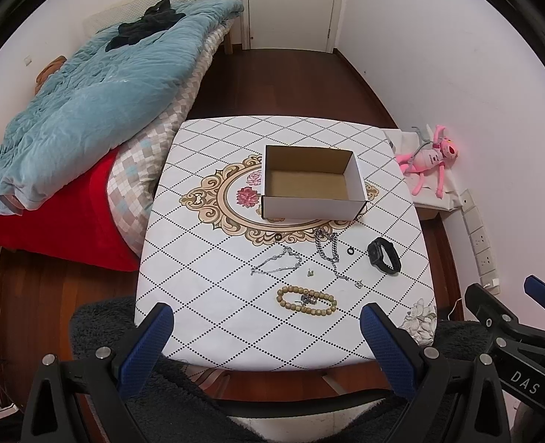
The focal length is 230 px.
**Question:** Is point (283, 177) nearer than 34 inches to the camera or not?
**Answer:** yep

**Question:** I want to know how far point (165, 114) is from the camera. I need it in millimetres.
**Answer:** 558

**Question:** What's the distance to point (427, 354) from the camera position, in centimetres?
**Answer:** 6.0

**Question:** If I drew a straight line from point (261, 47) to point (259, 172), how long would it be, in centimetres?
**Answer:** 217.2

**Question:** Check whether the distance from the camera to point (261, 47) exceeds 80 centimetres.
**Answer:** yep

